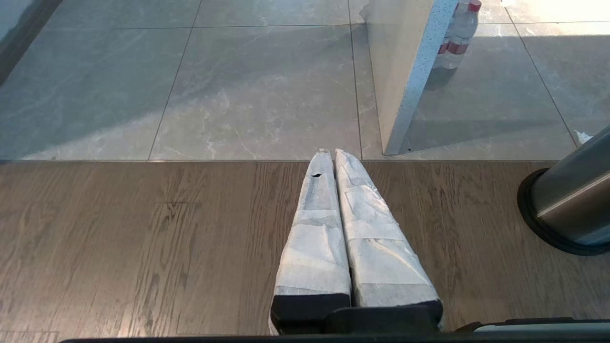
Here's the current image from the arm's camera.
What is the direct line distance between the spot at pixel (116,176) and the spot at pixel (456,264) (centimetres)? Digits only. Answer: 91.7
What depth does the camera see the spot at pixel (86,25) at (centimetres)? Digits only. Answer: 124.0
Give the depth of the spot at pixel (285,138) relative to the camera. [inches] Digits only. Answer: 36.2
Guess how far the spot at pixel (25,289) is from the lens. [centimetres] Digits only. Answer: 71.8
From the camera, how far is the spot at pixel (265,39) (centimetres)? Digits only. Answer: 116.1
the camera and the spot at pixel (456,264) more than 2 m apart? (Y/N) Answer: N
